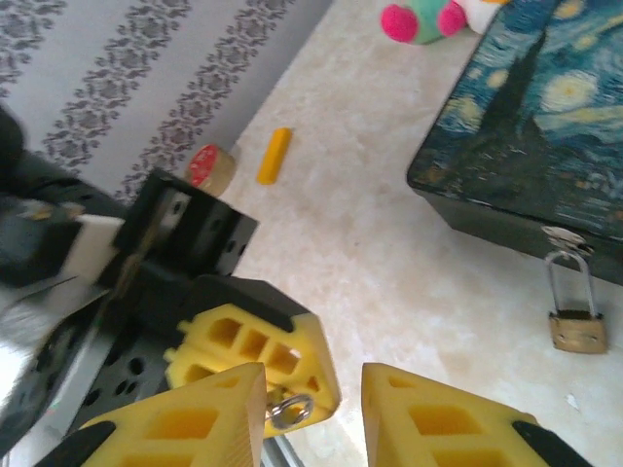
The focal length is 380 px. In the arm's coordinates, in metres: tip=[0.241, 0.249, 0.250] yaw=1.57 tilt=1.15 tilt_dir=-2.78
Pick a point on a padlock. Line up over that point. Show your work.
Padlock: pixel (576, 329)
Spot straight below the gripper: (539, 443)
Error right in the image ≈ 0.046 m
Error up in the image ≈ 0.061 m
Image right, in the arm's axes = (cos(yaw), sin(yaw)) = (cos(1.57), sin(1.57)) = (0.001, 1.000)
Image up, in the arm's axes = (-sin(yaw), cos(yaw)) = (-1.000, 0.001)
Move = error right × image right + error up × image up = 0.046 × (0.001, 1.000) + 0.061 × (-1.000, 0.001) = (-0.061, 0.046) m
New position = tip + move = (0.241, 0.249) + (-0.061, 0.046) = (0.180, 0.295) m
Distance to move = √((-0.061)² + 0.046²) = 0.076 m
Lined up already (within 0.02 m)? 0.076 ≥ 0.02, so no
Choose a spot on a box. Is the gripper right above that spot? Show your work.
Box: pixel (545, 117)
Spot straight below the gripper: (539, 443)
Error right in the image ≈ 0.077 m
Error up in the image ≈ 0.179 m
Image right, in the arm's axes = (cos(yaw), sin(yaw)) = (cos(1.57), sin(1.57)) = (0.001, 1.000)
Image up, in the arm's axes = (-sin(yaw), cos(yaw)) = (-1.000, 0.001)
Move = error right × image right + error up × image up = 0.077 × (0.001, 1.000) + 0.179 × (-1.000, 0.001) = (-0.179, 0.077) m
New position = tip + move = (0.241, 0.249) + (-0.179, 0.077) = (0.062, 0.326) m
Distance to move = √((-0.179)² + 0.077²) = 0.195 m
Lined up (within 0.02 m)? 0.195 ≥ 0.02, so no
